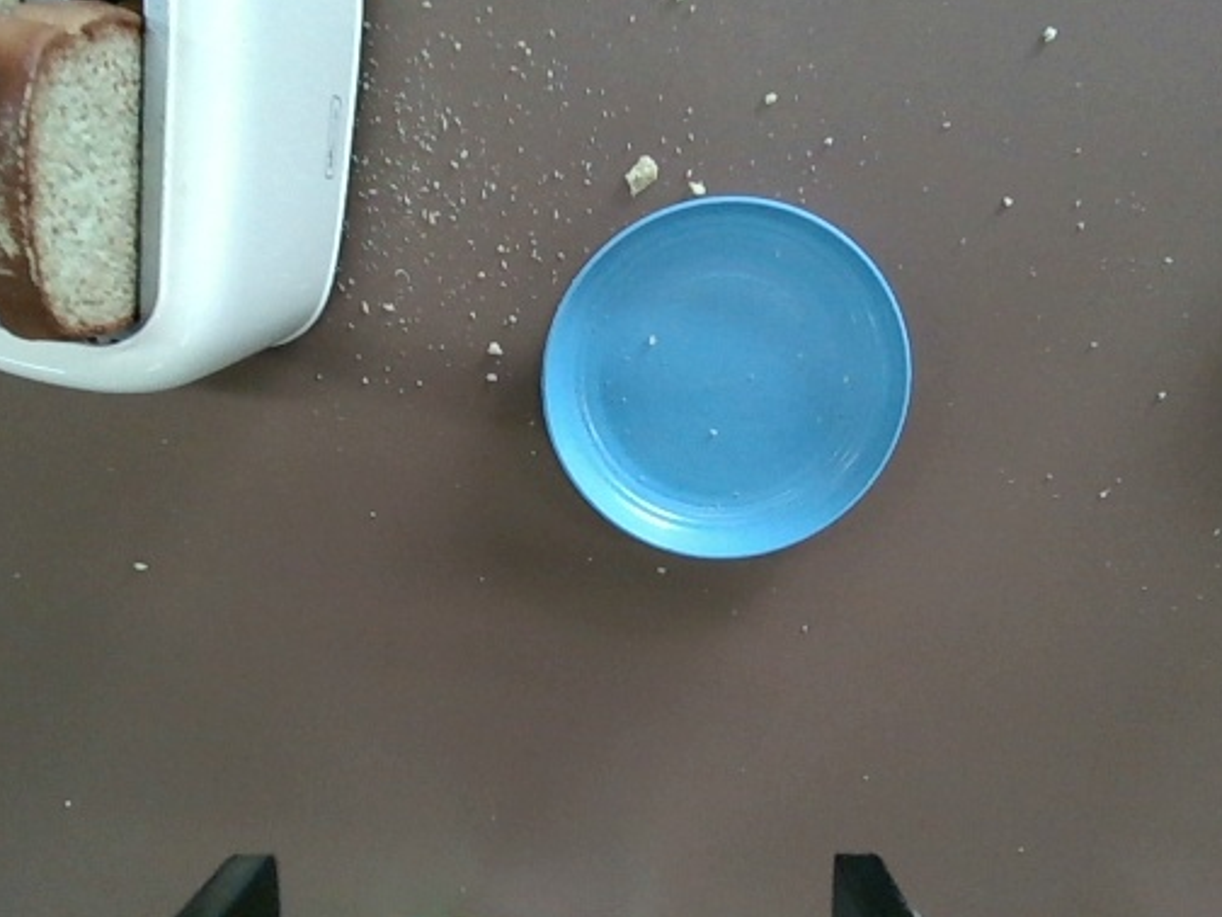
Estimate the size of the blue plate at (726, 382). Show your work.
Real span ≈ 19.6 cm
Opposite edges: (544, 377), (910, 377)
Apparent span = 910 - 544 = 366 px
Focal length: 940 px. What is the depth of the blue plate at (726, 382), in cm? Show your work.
Distance = focal length * real span / apparent span = 940 * 19.6 / 366 = 50.3 cm
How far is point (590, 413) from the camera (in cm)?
52.8
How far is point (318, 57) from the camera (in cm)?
40.4
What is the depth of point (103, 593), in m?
0.58
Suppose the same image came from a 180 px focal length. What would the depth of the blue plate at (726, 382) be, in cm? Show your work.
Distance = focal length * real span / apparent span = 180 * 19.6 / 366 = 9.6 cm
